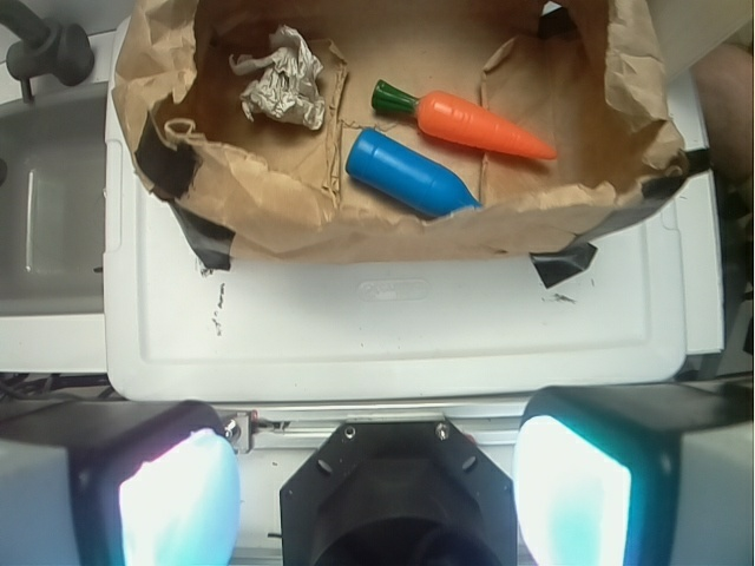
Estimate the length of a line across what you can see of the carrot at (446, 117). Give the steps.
Physical size ≈ 12.6 cm
Edge pixels: (372, 93), (555, 153)
Size in pixels = √((555 - 372)² + (153 - 93)²) = 193 px
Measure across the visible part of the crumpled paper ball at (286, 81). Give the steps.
Physical size ≈ 5.5 cm
Edge pixels: (241, 94), (322, 71)
Size in pixels = √((322 - 241)² + (94 - 71)²) = 84 px
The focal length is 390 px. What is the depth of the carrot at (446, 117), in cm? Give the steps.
Distance = focal length × physical size / size in pixels = 390 × 12.6 / 193 = 25.5 cm
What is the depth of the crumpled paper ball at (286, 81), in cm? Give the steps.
Distance = focal length × physical size / size in pixels = 390 × 5.5 / 84 = 25.5 cm
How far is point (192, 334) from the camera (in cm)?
26.9
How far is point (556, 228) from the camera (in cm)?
16.6
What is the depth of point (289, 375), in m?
0.266
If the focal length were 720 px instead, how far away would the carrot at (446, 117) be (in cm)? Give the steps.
Distance = focal length × physical size / size in pixels = 720 × 12.6 / 193 = 47.0 cm
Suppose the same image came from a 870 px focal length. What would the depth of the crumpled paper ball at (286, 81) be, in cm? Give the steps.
Distance = focal length × physical size / size in pixels = 870 × 5.5 / 84 = 57.0 cm
